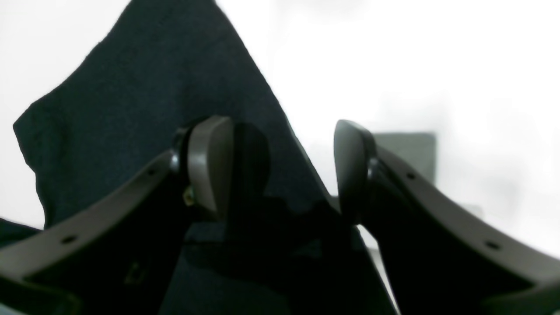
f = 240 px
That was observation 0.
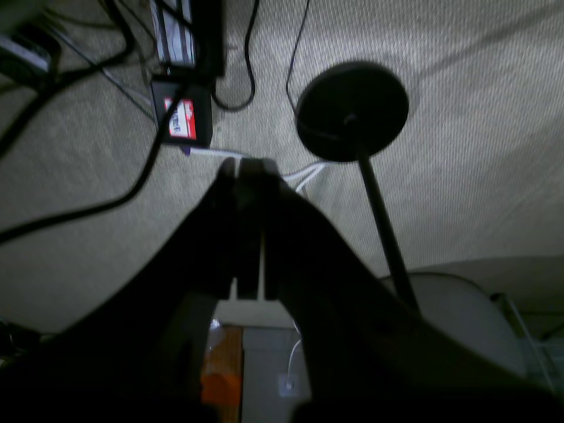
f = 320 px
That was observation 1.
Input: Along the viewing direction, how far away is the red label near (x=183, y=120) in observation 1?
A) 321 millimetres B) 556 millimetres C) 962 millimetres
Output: B)
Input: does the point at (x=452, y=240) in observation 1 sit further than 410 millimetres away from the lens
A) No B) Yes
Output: B)
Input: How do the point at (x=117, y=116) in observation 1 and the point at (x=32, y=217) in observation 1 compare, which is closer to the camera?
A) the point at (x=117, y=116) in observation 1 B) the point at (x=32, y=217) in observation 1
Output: A)
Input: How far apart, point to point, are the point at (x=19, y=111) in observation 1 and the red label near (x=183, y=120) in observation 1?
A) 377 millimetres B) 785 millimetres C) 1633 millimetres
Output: A)
